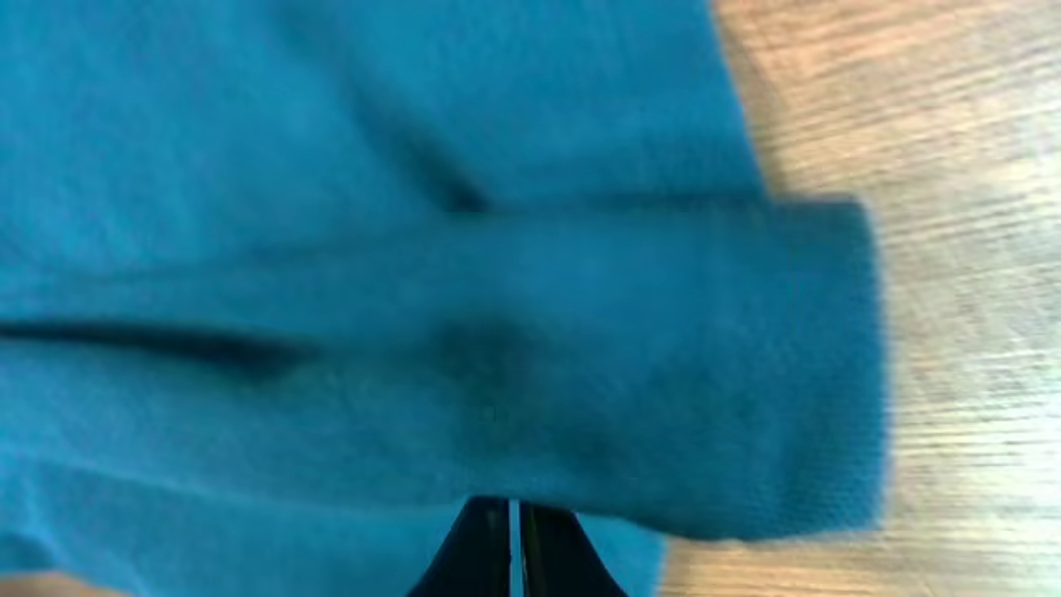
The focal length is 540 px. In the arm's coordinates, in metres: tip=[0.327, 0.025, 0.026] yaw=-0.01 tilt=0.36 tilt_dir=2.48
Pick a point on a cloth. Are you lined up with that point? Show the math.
Cloth: pixel (415, 276)
Spot straight below the gripper: (566, 416)
Offset right in the picture ≈ -0.038 m
Offset up in the picture ≈ 0.032 m
Picture right, in the arm's axes = (cos(yaw), sin(yaw)) = (cos(-0.01), sin(-0.01)) = (1.000, -0.010)
Picture up, in the arm's axes = (-sin(yaw), cos(yaw)) = (0.010, 1.000)
Move = offset right × picture right + offset up × picture up = -0.038 × (1.000, -0.010) + 0.032 × (0.010, 1.000) = (-0.038, 0.032) m
New position = tip + move = (0.327, 0.025) + (-0.038, 0.032) = (0.289, 0.057) m
Distance to move = √((-0.038)² + 0.032²) = 0.050 m
Lined up (within 0.02 m)? 0.050 ≥ 0.02, so no
